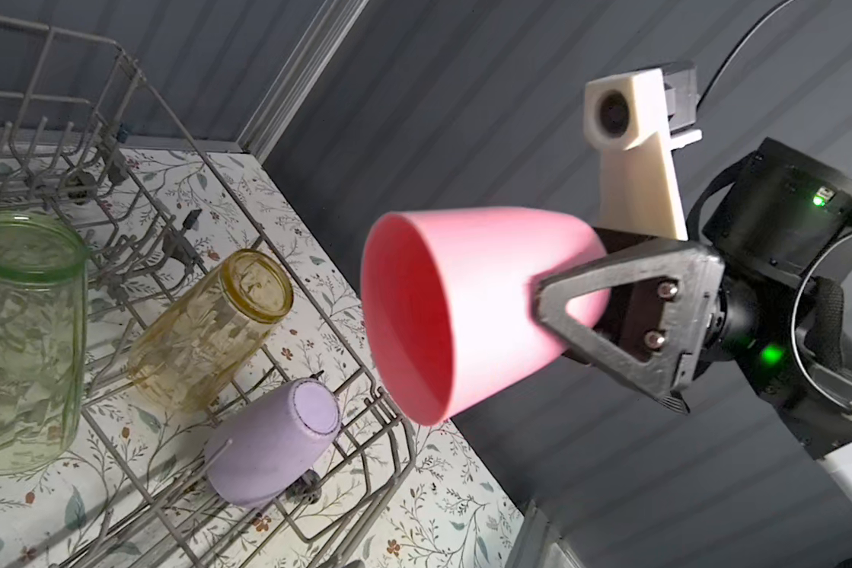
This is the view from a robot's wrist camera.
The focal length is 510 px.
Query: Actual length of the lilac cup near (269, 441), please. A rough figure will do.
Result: 119 millimeters
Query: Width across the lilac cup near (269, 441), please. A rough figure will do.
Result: 67 millimeters
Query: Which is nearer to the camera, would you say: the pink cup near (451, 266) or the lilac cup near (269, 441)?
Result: the pink cup
